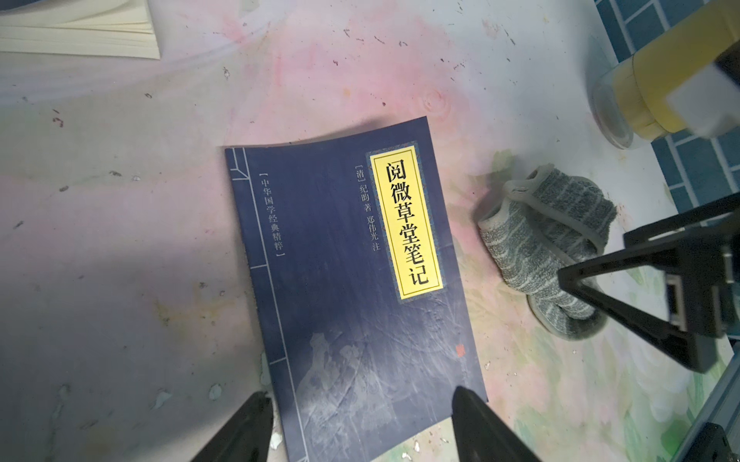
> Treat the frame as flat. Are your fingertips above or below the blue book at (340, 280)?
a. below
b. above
a
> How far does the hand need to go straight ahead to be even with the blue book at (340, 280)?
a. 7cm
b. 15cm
a
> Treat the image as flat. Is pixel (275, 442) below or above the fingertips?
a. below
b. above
a
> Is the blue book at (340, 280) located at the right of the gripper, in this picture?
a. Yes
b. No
b
